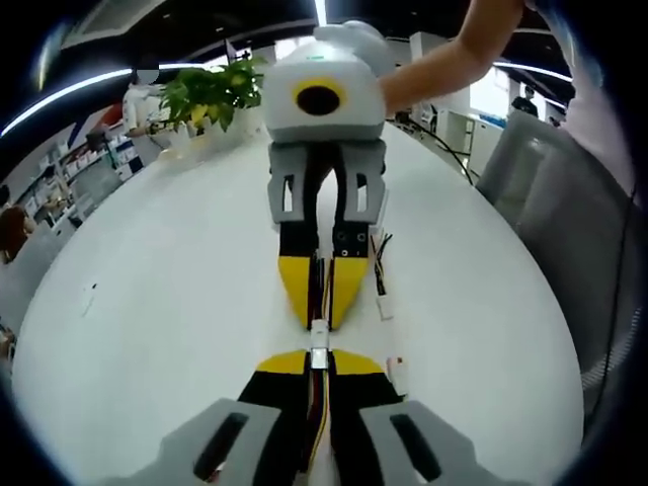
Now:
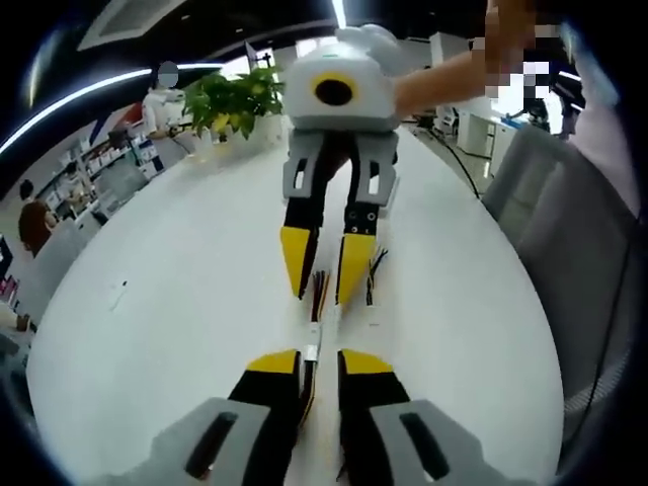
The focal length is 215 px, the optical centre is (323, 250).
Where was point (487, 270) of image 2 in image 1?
[491, 256]
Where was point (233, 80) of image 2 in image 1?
[212, 71]
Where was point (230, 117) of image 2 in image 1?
[208, 109]
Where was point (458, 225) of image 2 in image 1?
[455, 211]
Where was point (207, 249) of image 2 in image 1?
[182, 245]
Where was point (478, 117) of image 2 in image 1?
[457, 114]
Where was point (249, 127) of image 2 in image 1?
[228, 118]
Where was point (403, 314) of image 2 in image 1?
[414, 306]
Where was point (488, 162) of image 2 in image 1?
[466, 158]
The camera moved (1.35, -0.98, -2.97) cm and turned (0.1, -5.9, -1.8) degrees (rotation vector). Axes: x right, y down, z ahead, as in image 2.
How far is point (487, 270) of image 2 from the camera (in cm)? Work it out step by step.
Same point in image 1: (491, 256)
Lens distortion: too large to triangulate
Depth: about 18.6 cm
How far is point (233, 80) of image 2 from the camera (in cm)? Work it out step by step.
Same point in image 1: (212, 71)
Lens distortion: too large to triangulate
Depth: about 44.1 cm
